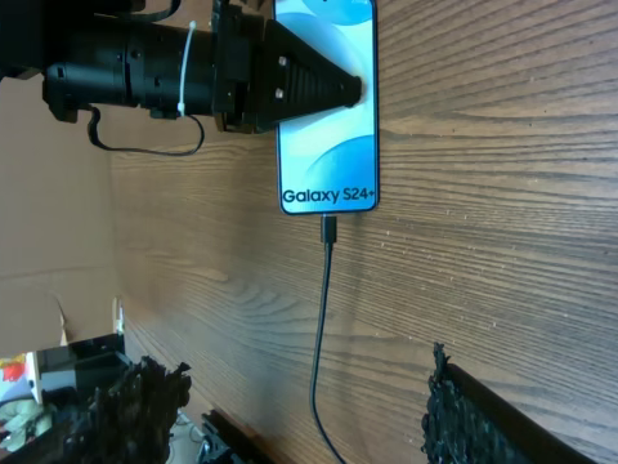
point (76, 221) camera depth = 81.2 centimeters.
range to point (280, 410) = 45.8 centimeters.
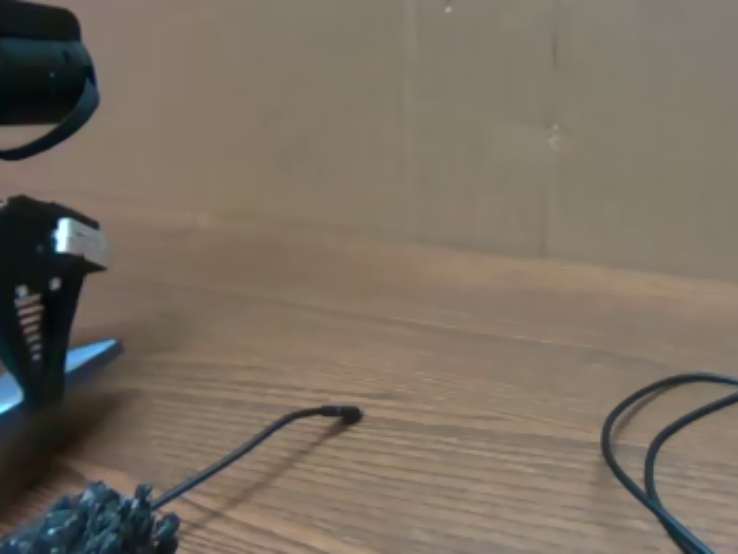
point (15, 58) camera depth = 40.0 centimeters.
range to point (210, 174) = 80.1 centimeters.
